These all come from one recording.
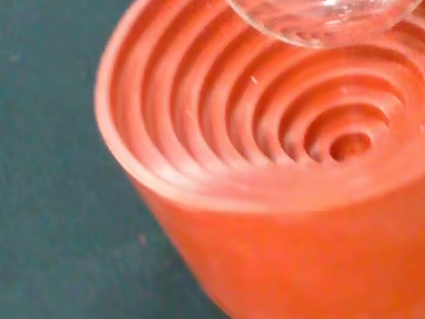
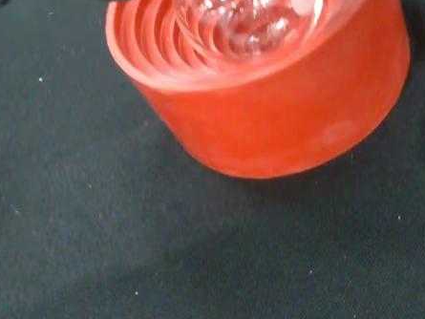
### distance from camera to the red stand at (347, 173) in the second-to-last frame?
That's 5.3 inches.

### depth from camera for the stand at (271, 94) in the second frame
The stand at (271, 94) in the second frame sits about 6.4 inches away.

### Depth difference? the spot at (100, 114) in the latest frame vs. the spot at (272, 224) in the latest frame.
It's 2.4 inches deeper.

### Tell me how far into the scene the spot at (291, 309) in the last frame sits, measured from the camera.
The camera is 6.8 inches from the spot at (291, 309) in the last frame.

